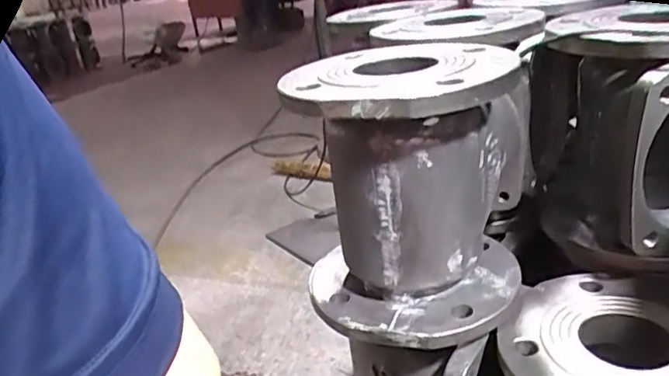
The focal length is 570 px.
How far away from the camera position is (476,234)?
0.478 metres

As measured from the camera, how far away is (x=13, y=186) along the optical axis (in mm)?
176

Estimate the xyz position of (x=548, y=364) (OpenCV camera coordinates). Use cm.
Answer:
(15.0, 12.4, 40.4)

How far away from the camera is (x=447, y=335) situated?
16.73 inches

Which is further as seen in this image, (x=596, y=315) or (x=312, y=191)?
(x=312, y=191)

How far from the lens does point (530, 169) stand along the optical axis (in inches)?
20.92

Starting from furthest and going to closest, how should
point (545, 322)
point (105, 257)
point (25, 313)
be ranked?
1. point (545, 322)
2. point (105, 257)
3. point (25, 313)

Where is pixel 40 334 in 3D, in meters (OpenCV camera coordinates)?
(-0.094, 0.047, 0.183)

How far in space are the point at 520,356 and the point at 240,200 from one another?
56.66 inches

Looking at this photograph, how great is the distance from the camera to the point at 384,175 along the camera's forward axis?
40.4 cm

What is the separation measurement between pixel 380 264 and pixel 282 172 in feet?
4.570

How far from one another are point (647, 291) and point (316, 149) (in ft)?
4.503

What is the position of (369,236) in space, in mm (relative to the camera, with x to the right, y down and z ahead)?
(27, 37, 440)

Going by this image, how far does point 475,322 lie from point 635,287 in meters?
0.161

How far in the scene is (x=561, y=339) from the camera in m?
0.426

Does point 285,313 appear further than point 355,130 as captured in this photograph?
Yes

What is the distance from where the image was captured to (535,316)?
457 millimetres

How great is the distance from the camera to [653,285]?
0.486 m

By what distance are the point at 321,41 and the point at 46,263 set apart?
1060 mm

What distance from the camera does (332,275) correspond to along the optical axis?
514 mm

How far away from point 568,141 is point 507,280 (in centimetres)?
27.2

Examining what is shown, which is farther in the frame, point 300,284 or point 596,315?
point 300,284

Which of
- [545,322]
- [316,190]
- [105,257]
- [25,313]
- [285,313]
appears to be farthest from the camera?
[316,190]
